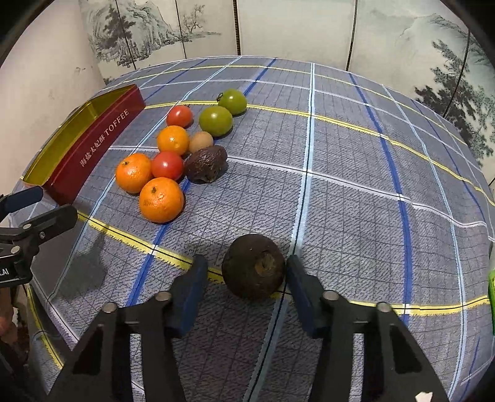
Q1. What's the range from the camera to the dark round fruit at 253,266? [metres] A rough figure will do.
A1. ~0.10 metres

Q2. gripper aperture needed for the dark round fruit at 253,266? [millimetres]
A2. ~38 millimetres

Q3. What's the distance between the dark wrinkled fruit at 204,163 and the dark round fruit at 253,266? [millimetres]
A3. ~90 millimetres

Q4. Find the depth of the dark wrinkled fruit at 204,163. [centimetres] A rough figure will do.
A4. ~15 centimetres

